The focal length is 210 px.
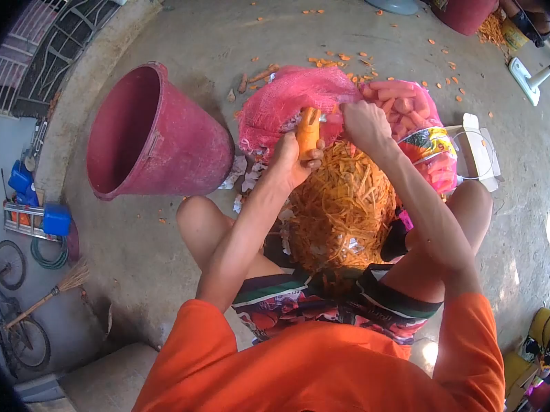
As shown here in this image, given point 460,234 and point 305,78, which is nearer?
point 460,234

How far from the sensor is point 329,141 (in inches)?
27.24

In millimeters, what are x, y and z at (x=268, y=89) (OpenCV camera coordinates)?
(-30, -454, 740)

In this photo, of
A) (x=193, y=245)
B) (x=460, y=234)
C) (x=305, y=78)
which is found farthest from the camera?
(x=305, y=78)

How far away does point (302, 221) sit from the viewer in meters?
0.716

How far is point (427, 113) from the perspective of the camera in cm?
53.8

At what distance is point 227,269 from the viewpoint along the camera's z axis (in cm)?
33.2

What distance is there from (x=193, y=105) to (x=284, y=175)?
0.496 meters

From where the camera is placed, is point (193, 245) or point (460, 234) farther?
point (193, 245)

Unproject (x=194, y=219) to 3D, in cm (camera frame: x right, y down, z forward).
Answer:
(-15.2, 2.5, 38.3)

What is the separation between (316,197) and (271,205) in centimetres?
32.9

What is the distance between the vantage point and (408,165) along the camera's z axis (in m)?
0.302

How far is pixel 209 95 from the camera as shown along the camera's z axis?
101.5 cm

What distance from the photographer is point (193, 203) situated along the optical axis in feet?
1.292

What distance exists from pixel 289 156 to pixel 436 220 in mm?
263

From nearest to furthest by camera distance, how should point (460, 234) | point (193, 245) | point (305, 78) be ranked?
point (460, 234)
point (193, 245)
point (305, 78)

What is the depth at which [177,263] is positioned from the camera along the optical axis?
1.024 metres

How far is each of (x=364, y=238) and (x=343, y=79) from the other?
621mm

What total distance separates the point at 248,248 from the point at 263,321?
183 mm

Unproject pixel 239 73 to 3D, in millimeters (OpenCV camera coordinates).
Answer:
(-187, -681, 929)

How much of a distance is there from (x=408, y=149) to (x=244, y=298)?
64.8 centimetres

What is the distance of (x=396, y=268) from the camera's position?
0.415m
